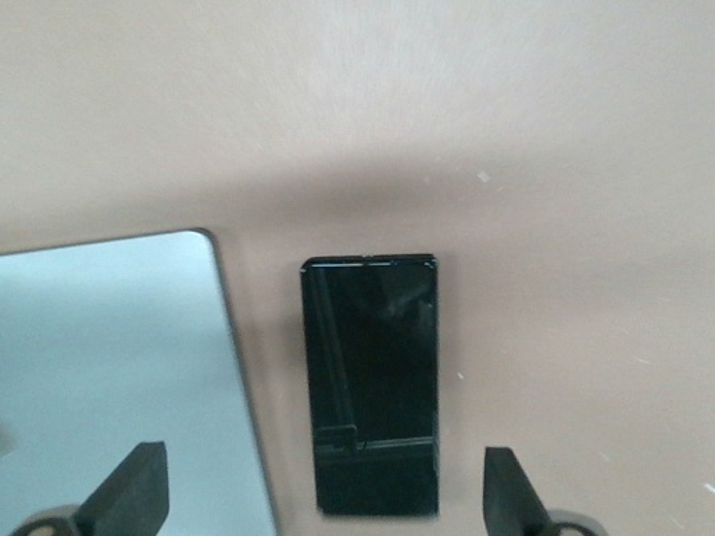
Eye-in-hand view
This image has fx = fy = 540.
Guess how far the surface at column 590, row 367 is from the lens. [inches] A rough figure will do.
around 12 inches
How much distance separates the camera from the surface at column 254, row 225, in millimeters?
around 281 millimeters
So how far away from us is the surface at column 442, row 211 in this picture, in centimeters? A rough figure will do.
around 27 centimeters
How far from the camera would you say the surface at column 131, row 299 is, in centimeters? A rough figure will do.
around 29 centimeters
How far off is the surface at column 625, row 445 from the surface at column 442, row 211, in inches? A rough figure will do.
around 7 inches
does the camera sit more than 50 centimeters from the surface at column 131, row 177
no
